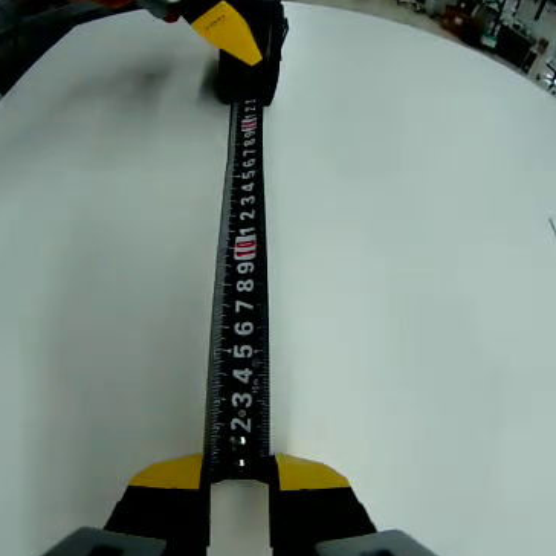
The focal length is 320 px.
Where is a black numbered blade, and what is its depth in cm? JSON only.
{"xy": [235, 426], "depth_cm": 11.4}
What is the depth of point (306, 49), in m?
0.260
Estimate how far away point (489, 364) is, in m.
0.141
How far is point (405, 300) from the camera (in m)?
0.154
